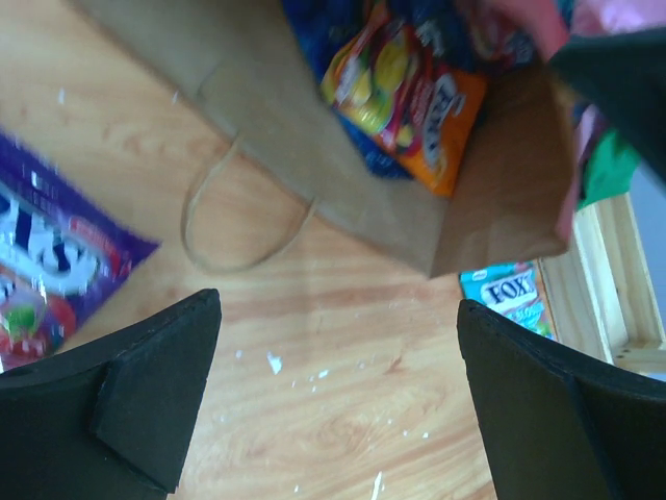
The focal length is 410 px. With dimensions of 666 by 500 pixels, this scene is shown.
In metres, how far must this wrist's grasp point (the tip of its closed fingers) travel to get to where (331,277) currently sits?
0.174

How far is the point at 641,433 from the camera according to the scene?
0.058 meters

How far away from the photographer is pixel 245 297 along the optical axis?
277 millimetres

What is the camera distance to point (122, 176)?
0.790ft

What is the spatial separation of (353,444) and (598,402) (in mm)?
275

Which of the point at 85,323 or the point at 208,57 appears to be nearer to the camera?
the point at 85,323

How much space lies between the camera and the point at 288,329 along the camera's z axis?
293 mm

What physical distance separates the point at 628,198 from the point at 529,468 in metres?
0.693

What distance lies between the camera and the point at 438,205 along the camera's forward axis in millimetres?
392

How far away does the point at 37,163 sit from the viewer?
0.636ft

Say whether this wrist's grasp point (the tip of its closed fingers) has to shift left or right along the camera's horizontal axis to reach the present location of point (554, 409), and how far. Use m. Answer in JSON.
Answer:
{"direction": "right", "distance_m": 0.044}

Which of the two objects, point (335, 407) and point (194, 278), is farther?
point (335, 407)

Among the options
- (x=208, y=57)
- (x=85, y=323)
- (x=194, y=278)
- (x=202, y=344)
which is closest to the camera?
(x=202, y=344)

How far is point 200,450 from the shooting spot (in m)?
0.244

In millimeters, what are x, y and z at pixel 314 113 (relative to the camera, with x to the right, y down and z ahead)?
(-20, -114, 330)

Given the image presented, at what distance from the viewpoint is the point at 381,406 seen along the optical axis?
0.334 m

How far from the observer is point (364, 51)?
322 millimetres

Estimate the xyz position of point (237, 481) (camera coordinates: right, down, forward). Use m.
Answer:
(-0.064, 0.144, 0.255)

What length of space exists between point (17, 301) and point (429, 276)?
31.3cm

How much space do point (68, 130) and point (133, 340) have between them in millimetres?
190

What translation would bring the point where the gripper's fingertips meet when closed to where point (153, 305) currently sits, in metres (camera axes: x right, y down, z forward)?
(-0.110, 0.012, 0.091)

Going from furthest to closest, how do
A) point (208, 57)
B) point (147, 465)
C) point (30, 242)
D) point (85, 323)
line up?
point (208, 57) > point (85, 323) > point (30, 242) > point (147, 465)

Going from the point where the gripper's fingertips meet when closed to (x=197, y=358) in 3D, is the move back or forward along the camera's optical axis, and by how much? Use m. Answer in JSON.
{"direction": "back", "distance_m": 0.023}

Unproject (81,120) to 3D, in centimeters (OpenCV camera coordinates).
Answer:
(-14.9, -7.7, 23.2)

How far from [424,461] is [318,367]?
141 millimetres

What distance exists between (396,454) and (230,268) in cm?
20.8
